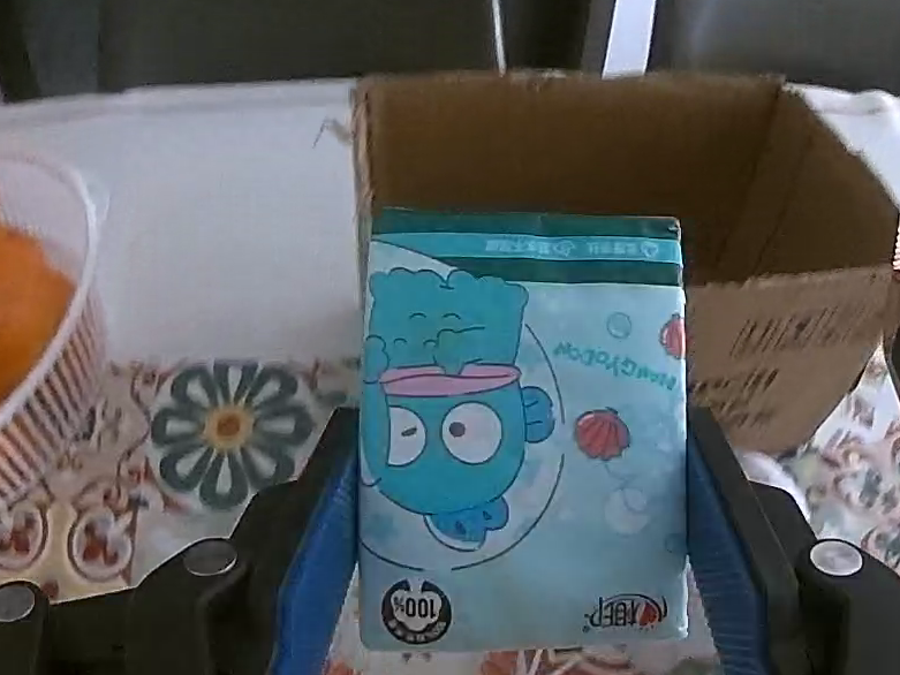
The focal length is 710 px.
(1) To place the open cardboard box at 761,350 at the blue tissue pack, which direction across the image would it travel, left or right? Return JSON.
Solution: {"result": "left"}
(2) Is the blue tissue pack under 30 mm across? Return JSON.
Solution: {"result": false}
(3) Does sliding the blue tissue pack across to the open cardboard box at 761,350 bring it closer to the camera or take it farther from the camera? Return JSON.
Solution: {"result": "farther"}
